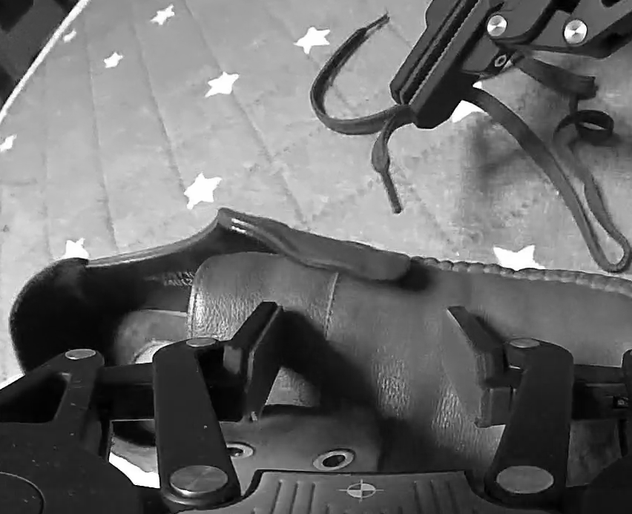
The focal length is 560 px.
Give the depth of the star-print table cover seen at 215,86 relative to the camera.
about 36 cm
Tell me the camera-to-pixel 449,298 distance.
about 16 cm
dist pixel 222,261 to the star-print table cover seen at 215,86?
about 23 cm
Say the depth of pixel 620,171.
about 22 cm
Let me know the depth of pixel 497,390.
about 10 cm
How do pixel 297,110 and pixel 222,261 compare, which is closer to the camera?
pixel 222,261
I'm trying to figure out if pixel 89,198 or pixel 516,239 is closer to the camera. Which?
pixel 516,239
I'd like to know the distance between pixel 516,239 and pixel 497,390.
about 14 cm
